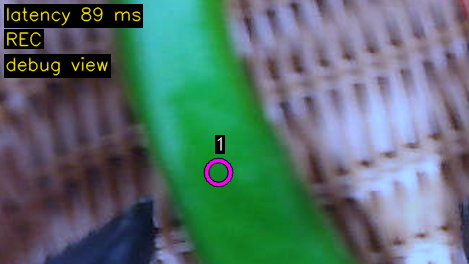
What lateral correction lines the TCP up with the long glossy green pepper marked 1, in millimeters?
16 millimeters to the left
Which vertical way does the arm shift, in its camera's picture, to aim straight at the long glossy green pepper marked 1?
Up
